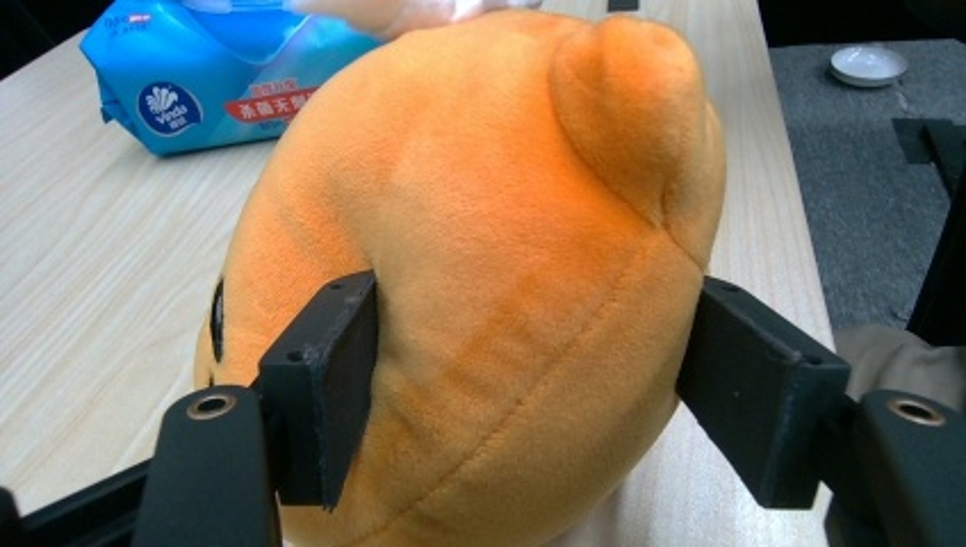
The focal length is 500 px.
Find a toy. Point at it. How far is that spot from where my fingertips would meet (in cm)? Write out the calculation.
Where the fingertips would meet: pixel (525, 306), depth ≈ 11.4 cm
Toy: pixel (490, 283), depth ≈ 7.6 cm
Forward = object depth - fingertip depth = 7.6 - 11.4 = -3.8 cm
Right of the fingertips ≈ -0.8 cm
Down from the fingertips ≈ -0.6 cm
Total distance = sqrt(forward^2 + right^2 + down^2) = sqrt((-3.8)^2 + (-0.8)^2 + (-0.6)^2) = 3.9 cm
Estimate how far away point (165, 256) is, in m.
0.24
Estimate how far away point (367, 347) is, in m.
0.08
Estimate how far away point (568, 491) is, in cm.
8.1
